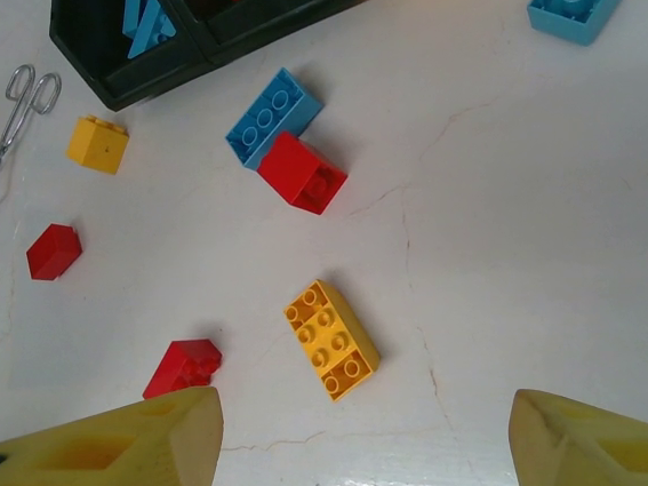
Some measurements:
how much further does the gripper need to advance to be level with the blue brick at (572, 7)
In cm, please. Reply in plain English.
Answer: I'd say 17.0 cm.
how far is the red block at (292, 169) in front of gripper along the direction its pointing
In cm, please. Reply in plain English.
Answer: I'd say 19.1 cm.
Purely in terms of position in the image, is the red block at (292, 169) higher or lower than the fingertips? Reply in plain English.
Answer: In the image, the red block at (292, 169) appears higher than the fingertips.
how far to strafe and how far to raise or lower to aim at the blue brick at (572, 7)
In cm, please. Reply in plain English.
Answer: Shift it 9.7 cm to the right and 8.0 cm up.
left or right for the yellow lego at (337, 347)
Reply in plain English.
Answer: Left, as far as I can tell.
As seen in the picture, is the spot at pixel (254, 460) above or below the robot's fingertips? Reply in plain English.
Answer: The spot at pixel (254, 460) appears below the robot's fingertips in the picture.
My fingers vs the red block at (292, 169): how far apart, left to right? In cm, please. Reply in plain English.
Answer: Roughly 4.4 cm to the left.
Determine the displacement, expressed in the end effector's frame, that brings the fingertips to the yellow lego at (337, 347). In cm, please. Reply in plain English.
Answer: In the gripper frame, the offset from the fingertips to the yellow lego at (337, 347) is 1.5 cm to the left, 8.8 cm down and 13.0 cm forward.
